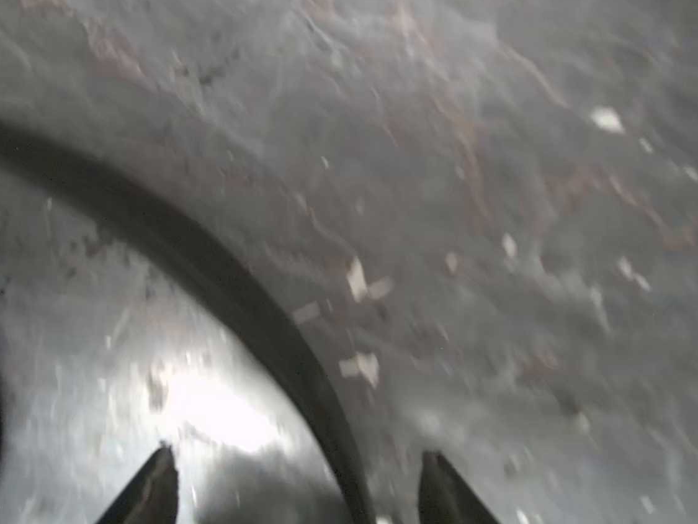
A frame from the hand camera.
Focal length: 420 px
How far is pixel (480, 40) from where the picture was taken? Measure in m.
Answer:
0.108 m, roughly.
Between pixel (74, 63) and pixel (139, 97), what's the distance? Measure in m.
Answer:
0.020 m or so.
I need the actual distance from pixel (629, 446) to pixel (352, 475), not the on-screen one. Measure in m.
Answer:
Looks like 0.079 m.
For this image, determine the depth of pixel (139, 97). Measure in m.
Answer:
Maybe 0.107 m.
